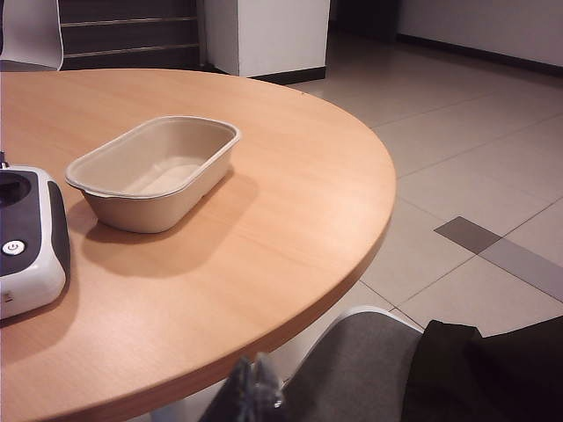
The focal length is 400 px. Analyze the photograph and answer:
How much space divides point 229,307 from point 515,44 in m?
4.55

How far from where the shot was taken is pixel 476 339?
21.67 inches

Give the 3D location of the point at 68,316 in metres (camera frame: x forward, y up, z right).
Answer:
(0.281, -0.074, -0.153)

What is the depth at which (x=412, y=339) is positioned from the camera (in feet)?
2.05

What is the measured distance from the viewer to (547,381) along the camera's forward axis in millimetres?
438

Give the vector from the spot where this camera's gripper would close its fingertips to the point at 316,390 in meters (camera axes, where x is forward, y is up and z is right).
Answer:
(0.450, -0.209, 0.049)

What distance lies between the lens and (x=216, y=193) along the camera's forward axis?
0.43 m

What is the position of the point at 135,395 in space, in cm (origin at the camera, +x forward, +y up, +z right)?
(23.6, -10.9, -8.9)

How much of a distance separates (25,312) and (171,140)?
259mm

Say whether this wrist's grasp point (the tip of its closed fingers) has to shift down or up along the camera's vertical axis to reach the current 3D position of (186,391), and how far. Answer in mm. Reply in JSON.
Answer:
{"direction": "down", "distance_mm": 78}

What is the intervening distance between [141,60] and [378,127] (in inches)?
75.90

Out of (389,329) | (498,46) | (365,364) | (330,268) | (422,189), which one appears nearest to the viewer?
(330,268)

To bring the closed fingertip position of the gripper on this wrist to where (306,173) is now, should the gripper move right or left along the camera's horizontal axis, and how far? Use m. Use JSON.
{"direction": "right", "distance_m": 0.033}

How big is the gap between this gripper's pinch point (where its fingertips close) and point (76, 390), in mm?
192

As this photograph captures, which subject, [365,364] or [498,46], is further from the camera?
[498,46]

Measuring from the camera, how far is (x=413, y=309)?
130.2 cm

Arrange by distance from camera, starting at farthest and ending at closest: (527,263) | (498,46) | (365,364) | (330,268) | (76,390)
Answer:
(498,46) → (527,263) → (365,364) → (330,268) → (76,390)

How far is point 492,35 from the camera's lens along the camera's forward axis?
401.3 centimetres

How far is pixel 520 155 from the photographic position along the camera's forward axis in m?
2.38

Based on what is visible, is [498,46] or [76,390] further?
[498,46]

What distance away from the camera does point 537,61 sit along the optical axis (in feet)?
12.42

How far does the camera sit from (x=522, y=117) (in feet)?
9.64

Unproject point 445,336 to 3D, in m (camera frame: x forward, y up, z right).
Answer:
(0.583, -0.184, 0.231)

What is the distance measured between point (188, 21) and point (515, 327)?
10.359 ft

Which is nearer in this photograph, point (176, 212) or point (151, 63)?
point (176, 212)

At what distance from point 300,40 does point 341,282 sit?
3.31m

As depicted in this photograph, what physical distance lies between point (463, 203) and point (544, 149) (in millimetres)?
1016
